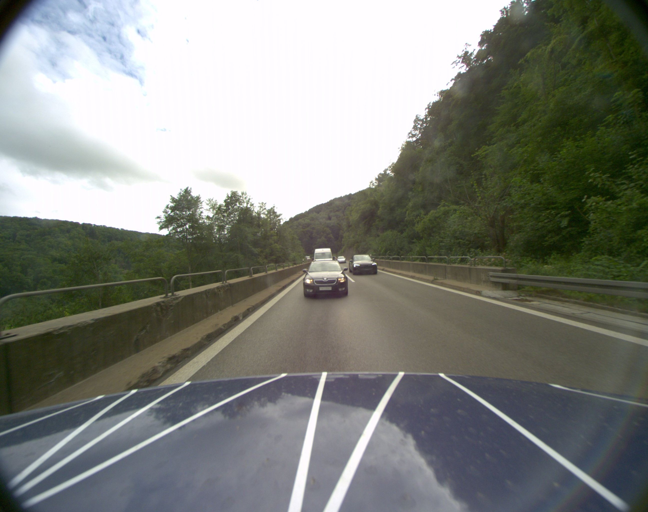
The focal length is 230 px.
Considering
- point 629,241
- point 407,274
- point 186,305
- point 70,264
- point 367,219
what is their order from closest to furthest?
1. point 186,305
2. point 629,241
3. point 407,274
4. point 70,264
5. point 367,219

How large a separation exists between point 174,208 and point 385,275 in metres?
44.2

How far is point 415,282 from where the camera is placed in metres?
12.6

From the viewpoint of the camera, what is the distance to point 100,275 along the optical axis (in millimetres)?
42578

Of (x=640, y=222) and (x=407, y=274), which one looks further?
(x=407, y=274)

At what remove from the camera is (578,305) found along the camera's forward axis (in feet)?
19.1

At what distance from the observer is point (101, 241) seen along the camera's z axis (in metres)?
41.9

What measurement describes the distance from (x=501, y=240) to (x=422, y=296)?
27.6 feet

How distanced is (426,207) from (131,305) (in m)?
71.1

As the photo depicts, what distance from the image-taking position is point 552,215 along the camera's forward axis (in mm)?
9997

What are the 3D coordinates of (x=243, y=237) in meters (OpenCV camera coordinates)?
(-19.72, -5.07, 54.77)

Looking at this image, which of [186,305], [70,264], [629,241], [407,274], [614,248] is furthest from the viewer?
[70,264]

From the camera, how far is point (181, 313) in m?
4.68

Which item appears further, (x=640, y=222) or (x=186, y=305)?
(x=640, y=222)

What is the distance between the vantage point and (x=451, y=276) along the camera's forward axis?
1079 centimetres

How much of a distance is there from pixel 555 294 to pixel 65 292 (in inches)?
2466

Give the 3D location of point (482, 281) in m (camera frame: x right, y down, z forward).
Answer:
(5.96, 0.86, 8.65)

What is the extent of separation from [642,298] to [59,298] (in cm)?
6340

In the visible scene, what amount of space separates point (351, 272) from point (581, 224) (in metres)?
13.7

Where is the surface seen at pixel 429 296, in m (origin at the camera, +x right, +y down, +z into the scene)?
(3.94, 1.43, 8.58)

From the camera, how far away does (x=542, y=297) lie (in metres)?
6.81

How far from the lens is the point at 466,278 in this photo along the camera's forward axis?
963cm

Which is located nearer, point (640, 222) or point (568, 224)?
point (640, 222)
